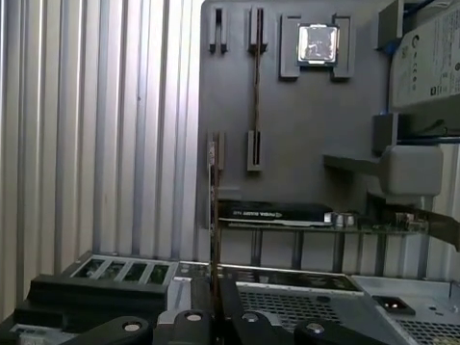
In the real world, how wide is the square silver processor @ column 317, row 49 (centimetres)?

3.4 cm

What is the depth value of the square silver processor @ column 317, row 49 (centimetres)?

33.3 cm

